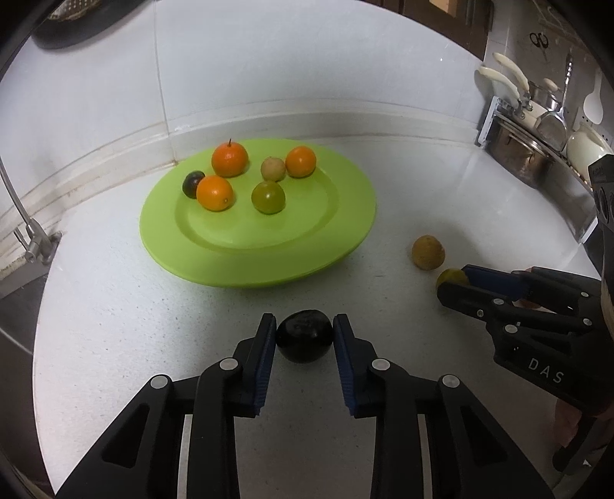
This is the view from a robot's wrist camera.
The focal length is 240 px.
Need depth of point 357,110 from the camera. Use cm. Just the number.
32.5
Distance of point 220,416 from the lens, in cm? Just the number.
5.2
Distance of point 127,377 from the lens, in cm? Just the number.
10.7
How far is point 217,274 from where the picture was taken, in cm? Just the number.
14.4
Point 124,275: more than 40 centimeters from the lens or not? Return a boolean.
False
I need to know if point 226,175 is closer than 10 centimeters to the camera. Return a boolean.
False
